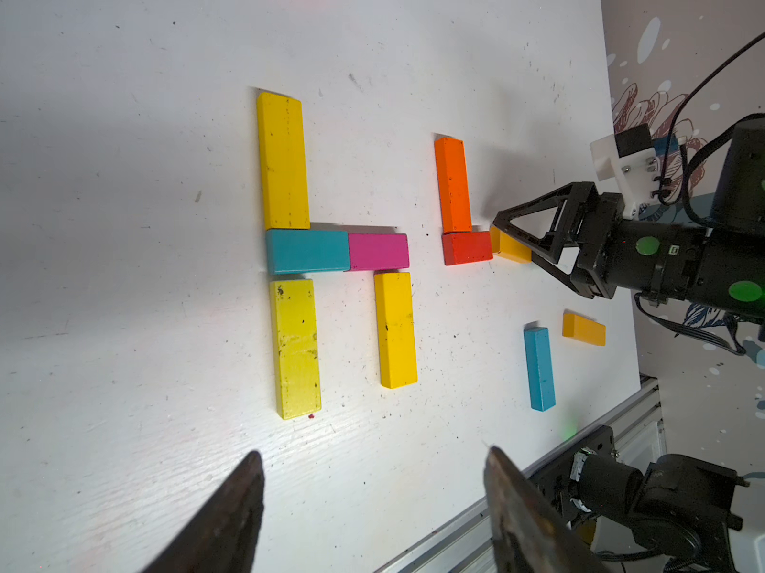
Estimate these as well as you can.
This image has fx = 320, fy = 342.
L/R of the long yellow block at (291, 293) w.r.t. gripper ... left
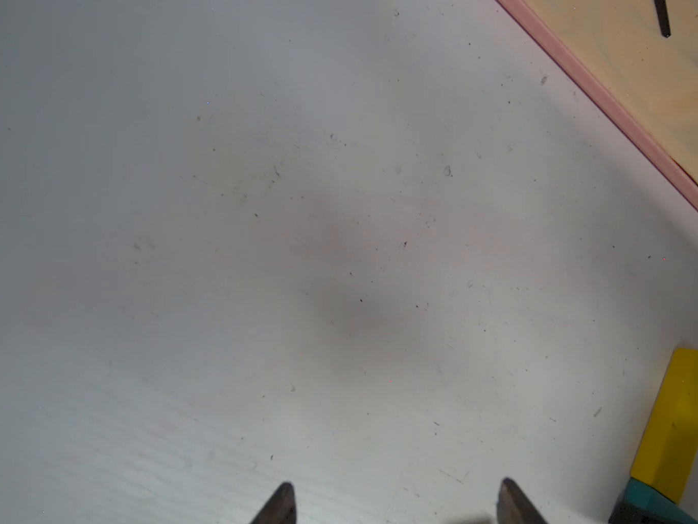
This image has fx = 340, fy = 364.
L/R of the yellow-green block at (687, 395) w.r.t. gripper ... right
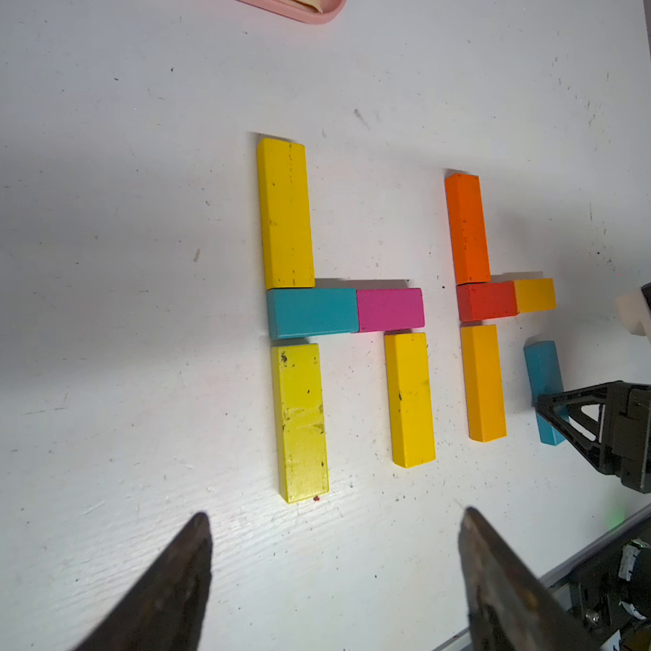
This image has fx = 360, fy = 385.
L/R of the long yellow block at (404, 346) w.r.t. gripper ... right
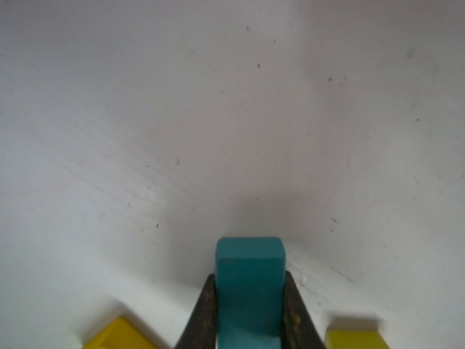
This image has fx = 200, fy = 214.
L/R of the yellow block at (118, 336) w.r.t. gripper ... left
